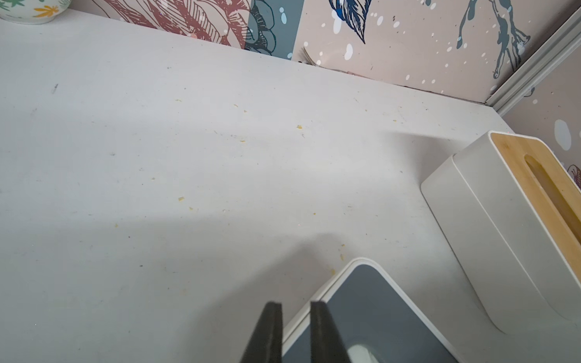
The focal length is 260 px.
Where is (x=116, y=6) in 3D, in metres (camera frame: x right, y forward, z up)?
(-0.249, 0.368, 0.236)

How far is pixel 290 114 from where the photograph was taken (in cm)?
35.9

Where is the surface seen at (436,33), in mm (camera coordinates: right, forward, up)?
(304, 517, 290)

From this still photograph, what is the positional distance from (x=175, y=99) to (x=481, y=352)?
40.1 cm

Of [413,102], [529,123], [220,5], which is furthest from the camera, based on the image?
[529,123]

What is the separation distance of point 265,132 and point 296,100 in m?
0.09

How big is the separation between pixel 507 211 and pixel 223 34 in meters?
0.45

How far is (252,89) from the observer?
365mm

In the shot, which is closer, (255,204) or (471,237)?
(255,204)

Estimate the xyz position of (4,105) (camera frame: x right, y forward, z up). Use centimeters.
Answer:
(-25.6, 23.8, 6.5)

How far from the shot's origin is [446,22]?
19.86 inches

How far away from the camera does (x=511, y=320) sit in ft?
0.84

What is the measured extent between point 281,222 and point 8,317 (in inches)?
7.43

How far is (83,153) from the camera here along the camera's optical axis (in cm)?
23.7

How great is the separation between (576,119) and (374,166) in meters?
0.54

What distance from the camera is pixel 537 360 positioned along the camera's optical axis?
0.871 ft

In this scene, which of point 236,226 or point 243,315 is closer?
point 243,315

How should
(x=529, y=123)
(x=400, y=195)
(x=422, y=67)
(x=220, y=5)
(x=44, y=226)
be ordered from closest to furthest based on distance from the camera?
(x=44, y=226), (x=400, y=195), (x=220, y=5), (x=422, y=67), (x=529, y=123)

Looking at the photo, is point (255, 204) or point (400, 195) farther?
point (400, 195)

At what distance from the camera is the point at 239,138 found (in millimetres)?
304

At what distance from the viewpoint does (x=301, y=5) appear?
0.42 m

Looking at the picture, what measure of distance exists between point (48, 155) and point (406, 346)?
1.001 feet

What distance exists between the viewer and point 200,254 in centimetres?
22.0
